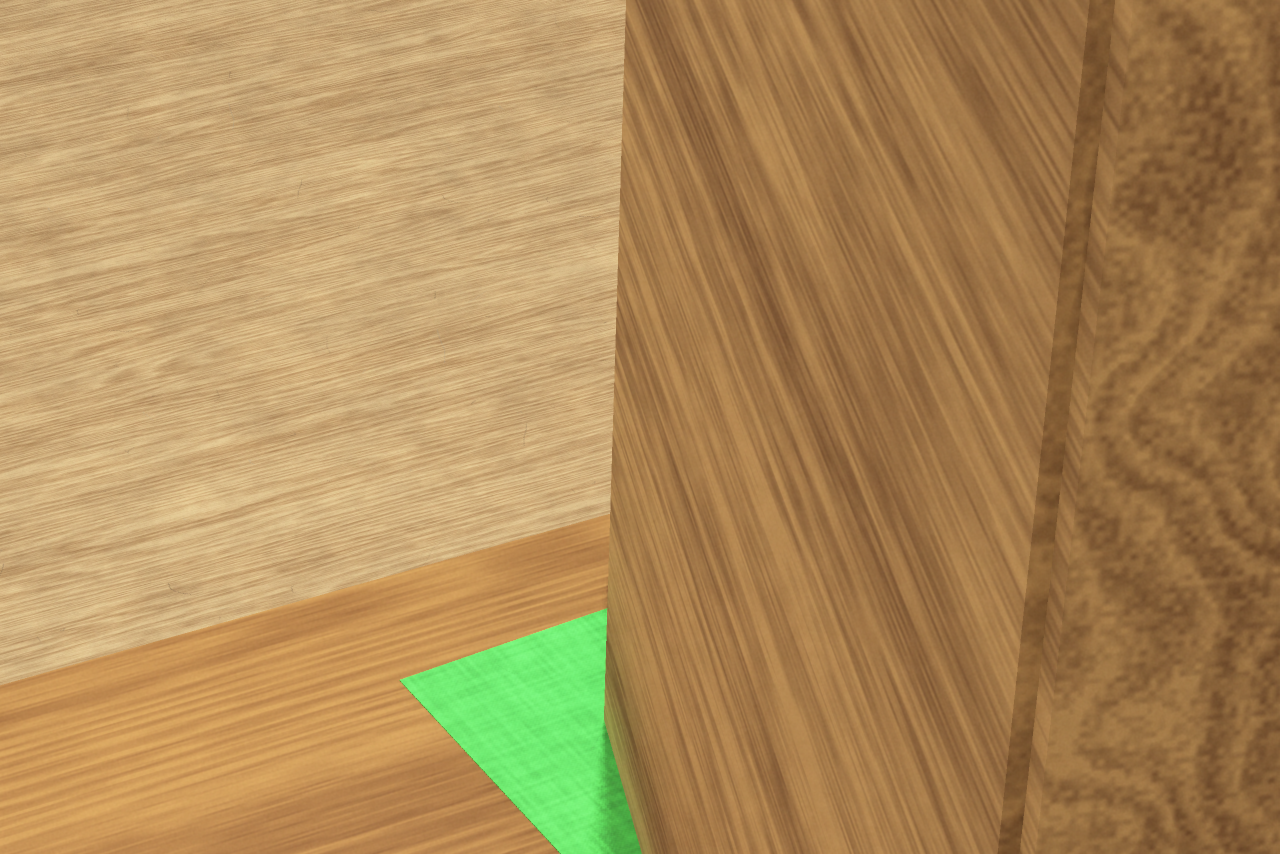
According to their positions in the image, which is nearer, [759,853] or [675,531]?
[759,853]

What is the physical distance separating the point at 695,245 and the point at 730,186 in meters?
0.043

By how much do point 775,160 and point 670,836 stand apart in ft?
0.737

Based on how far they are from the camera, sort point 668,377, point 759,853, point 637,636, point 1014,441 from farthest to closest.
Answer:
point 637,636 → point 668,377 → point 759,853 → point 1014,441

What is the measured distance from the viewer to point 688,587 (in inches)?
31.63

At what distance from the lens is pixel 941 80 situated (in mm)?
557

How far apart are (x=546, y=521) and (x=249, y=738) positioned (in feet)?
4.893

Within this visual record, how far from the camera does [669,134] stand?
0.785 metres

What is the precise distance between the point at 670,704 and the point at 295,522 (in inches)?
62.55

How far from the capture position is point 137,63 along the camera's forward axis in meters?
2.943

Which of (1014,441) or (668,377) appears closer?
(1014,441)

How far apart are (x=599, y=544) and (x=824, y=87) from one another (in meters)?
0.382

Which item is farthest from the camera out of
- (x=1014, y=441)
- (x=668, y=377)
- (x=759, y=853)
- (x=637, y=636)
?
(x=637, y=636)

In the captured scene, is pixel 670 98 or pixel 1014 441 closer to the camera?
pixel 1014 441

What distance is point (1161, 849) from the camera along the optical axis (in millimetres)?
554

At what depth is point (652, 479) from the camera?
839mm

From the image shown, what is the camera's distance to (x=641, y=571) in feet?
2.833

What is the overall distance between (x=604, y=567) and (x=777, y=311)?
31.4 cm

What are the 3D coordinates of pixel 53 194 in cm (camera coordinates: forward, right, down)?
(276.2, -44.3, -17.5)

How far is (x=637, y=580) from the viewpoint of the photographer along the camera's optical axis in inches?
34.26

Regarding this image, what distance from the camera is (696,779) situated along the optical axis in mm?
811

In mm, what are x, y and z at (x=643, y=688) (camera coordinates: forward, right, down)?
(873, 1, 62)

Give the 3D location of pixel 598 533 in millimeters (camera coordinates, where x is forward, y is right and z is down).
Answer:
(1009, -11, 29)
